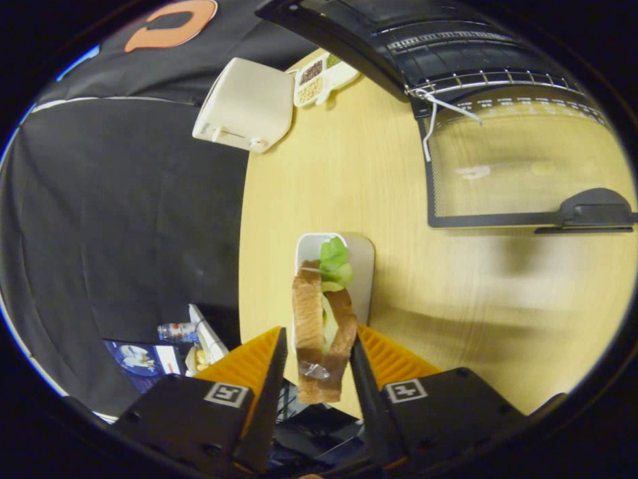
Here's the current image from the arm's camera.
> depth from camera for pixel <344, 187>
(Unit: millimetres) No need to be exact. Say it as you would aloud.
two hundred fifty-nine millimetres
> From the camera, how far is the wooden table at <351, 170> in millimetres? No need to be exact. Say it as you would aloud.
two hundred fifty-one millimetres
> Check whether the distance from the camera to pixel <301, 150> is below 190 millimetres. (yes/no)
no
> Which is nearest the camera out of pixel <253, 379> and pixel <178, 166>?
pixel <253, 379>
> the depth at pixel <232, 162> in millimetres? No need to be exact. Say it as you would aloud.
nine hundred ten millimetres
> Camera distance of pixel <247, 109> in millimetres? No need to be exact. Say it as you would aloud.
two hundred sixty-six millimetres
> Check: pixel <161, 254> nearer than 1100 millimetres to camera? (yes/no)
yes
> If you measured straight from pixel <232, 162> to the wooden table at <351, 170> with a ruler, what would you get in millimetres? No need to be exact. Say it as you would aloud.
eight hundred forty-six millimetres
